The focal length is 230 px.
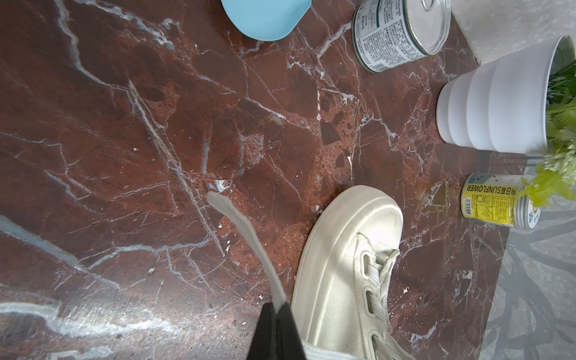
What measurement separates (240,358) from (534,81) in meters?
0.409

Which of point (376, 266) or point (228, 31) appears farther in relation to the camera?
point (376, 266)

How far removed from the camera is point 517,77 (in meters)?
0.279

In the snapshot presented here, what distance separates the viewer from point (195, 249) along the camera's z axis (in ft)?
0.598

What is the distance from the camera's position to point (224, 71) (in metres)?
0.186

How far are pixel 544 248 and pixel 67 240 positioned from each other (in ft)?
3.023

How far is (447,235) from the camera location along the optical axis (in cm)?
42.3

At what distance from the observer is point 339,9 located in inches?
9.73

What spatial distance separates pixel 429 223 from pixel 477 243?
8.37 inches

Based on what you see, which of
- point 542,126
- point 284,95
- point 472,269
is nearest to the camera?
point 284,95

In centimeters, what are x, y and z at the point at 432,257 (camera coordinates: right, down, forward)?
(24.5, 12.4, 40.0)

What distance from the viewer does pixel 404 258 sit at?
0.352 meters

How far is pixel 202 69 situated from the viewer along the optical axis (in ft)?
0.580

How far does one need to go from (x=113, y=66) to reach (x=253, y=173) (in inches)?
4.75

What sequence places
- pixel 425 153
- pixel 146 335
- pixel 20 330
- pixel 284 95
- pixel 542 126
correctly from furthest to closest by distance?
pixel 425 153, pixel 542 126, pixel 284 95, pixel 146 335, pixel 20 330

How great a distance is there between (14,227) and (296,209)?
200 mm

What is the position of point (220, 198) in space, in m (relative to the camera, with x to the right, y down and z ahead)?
(-0.058, 0.015, 0.191)

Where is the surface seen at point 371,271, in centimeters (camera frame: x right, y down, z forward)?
(7.9, 8.2, 22.2)

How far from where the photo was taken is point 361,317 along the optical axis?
0.686 ft

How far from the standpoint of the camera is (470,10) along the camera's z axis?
15.60 inches

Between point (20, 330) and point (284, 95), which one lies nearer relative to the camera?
point (20, 330)

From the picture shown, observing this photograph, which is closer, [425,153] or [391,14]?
[391,14]

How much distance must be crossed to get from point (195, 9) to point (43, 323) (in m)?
0.223
